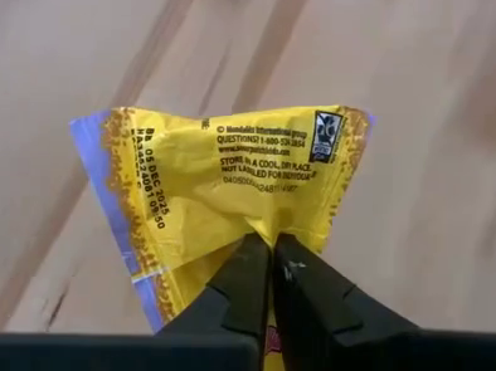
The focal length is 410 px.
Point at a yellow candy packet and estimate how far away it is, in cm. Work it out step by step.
Location: (208, 180)
Edges: (111, 227), (369, 121)
Size in the image = sqrt((369 - 111)**2 + (227 - 121)**2) = 279 px
Actual size ~ 6.9 cm
Depth = focal length * actual size / size in the image = 410 * 6.9 / 279 = 10.1 cm
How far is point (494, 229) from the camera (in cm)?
20.7
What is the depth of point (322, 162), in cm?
9.9
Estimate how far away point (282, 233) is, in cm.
10.2
